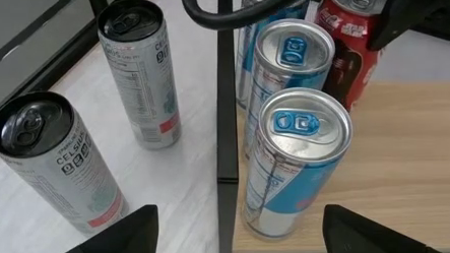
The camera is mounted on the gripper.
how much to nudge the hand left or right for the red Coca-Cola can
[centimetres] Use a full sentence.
Laterally, the red Coca-Cola can lies away from the gripper tips by 9.7 centimeters right.

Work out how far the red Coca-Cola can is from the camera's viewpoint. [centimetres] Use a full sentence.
The red Coca-Cola can appears at a camera distance of 24.6 centimeters.

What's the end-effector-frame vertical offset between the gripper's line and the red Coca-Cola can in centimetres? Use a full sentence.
Looking through the wrist camera, the vertical separation between the gripper's forward line and the red Coca-Cola can is 7.9 centimeters up.

